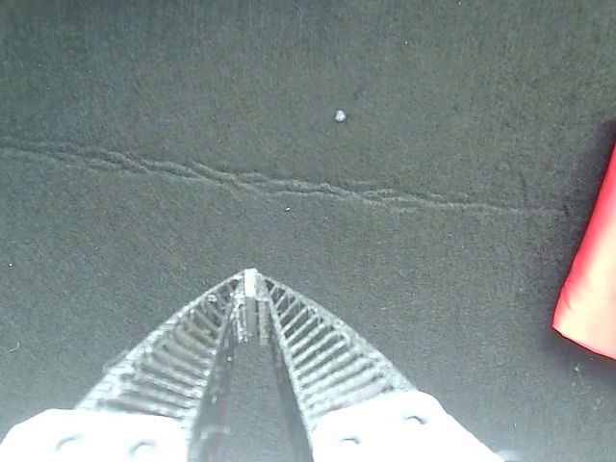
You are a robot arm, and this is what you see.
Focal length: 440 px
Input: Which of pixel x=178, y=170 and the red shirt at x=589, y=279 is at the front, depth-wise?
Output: the red shirt at x=589, y=279
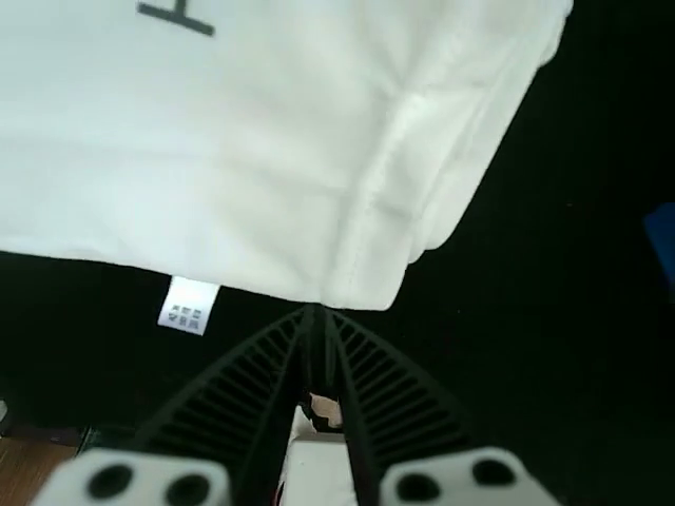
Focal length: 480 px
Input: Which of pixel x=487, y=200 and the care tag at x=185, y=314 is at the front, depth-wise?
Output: pixel x=487, y=200
